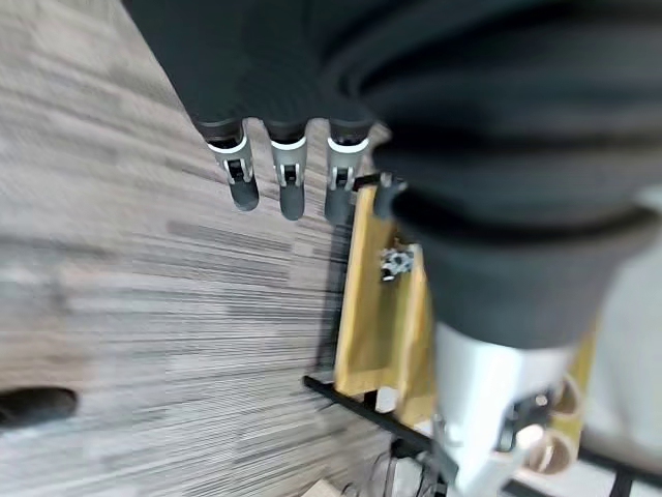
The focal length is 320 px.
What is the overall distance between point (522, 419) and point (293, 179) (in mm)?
137

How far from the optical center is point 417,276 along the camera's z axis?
2.269 feet

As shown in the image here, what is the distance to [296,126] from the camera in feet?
0.406

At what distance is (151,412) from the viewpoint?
0.615 metres

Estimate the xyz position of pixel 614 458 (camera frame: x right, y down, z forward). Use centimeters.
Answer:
(50.1, 34.3, 58.2)

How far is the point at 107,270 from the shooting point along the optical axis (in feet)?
1.796

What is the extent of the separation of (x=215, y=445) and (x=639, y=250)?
32.47 inches

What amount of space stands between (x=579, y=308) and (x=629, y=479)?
0.712m

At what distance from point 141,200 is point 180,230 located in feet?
0.271

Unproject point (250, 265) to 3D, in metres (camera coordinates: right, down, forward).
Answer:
(-0.202, -0.008, 0.733)

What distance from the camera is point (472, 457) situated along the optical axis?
0.130m

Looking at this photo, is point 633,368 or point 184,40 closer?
point 184,40

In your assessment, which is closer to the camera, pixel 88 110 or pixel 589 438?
pixel 88 110

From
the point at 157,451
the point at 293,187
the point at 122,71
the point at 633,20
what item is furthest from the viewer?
the point at 157,451

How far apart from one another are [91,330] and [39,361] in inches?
3.06

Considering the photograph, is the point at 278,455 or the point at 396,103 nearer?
the point at 396,103

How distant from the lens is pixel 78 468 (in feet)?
1.769

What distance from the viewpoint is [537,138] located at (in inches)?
2.10

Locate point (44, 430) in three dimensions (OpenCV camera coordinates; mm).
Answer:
(-468, 255, 506)

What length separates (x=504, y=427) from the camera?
0.378ft

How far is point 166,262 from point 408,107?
645 mm

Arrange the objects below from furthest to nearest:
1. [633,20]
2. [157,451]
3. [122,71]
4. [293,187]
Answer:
[157,451]
[122,71]
[293,187]
[633,20]

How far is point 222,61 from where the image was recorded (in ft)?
0.223
